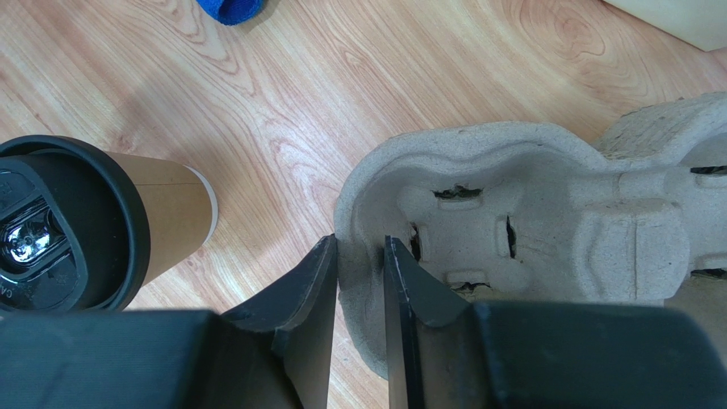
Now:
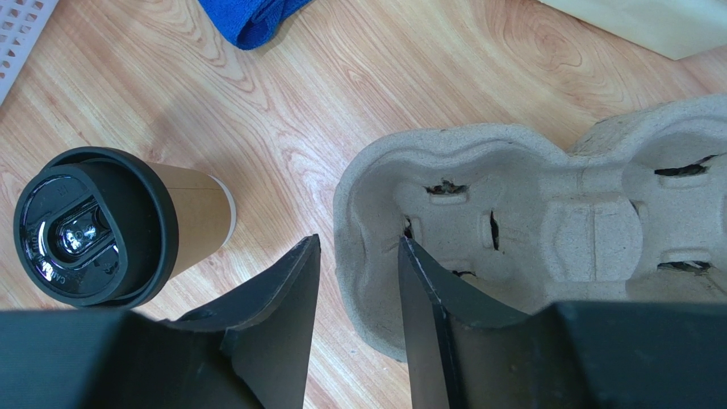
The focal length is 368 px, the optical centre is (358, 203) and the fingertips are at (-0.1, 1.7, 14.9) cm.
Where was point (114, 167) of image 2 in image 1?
[70, 160]
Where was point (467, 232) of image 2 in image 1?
[480, 240]
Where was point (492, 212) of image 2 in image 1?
[508, 218]
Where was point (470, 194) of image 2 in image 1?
[483, 198]
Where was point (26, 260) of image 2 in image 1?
out of view
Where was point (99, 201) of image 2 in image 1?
[50, 203]
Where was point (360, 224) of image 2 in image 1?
[365, 240]
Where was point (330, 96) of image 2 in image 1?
[325, 81]
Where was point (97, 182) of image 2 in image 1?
[47, 179]
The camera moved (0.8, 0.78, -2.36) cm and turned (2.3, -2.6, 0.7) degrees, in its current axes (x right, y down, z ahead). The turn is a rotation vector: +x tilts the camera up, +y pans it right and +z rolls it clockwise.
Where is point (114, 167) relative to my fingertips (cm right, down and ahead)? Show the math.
Match in image 1: (70, 160)
Lens distortion: small
Without the rotation = (70, 160) rotated by (-2.3, 2.6, -0.7) degrees = (97, 179)
Disparity in x = 97 - 114 = -17 px
Pixels from centre = 97 - 358 = -261 px
Depth = (focal length * move right - pixels from centre * move ahead) / disparity = (368 * 0.8 - (-261) * (-2.36)) / (-17) = (294.4 - 615.96) / (-17) = -321.56 / (-17) = 18.9 cm
Right of the camera: about -12.7 cm
Down from the camera: about -1.9 cm
From the fingertips = (right, down, depth) - fingertips = (-12.7, -1.9, 18.9) - (-0.1, 1.7, 14.9) = (-12.6, -3.6, 4.0) cm
Between the fingers? no
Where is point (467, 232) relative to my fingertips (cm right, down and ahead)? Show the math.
Match in image 1: (480, 240)
Lens distortion: small
Without the rotation = (480, 240) rotated by (-2.3, 2.6, -0.7) degrees = (500, 254)
Disparity in x = 500 - 467 = 33 px
Pixels from centre = 500 - 358 = 142 px
Depth = (focal length * move right - pixels from centre * move ahead) / disparity = (368 * 0.8 - 142 * (-2.36)) / 33 = (294.4 - (-335.12)) / 33 = 629.52 / 33 = 19.1 cm
Right of the camera = (x - centre x) * depth / focal length = (467 - 358) * 19.1 / 368 = 5.7 cm
Down from the camera = (y - centre y) * depth / focal length = (232 - 203) * 19.1 / 368 = 1.5 cm
From the fingertips = (right, down, depth) - fingertips = (5.7, 1.5, 19.1) - (-0.1, 1.7, 14.9) = (5.8, -0.2, 4.2) cm
Between the fingers? no
